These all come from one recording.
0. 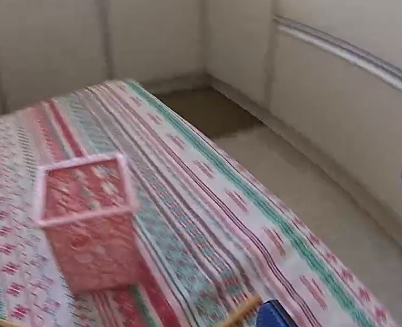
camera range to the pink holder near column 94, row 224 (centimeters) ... 24.4
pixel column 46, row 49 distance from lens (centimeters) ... 97.2
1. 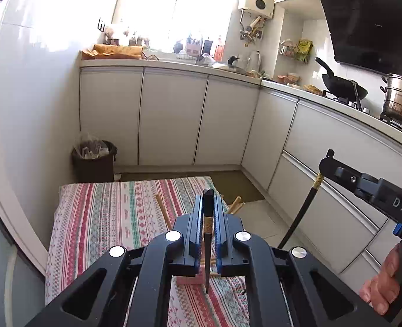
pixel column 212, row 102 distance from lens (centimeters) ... 113.6
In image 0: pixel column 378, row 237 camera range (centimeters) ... 79.5
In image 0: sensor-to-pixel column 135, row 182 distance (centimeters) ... 41.1
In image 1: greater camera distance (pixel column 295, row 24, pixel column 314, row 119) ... pixel column 295, row 24
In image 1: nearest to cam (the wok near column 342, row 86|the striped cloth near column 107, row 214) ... striped cloth
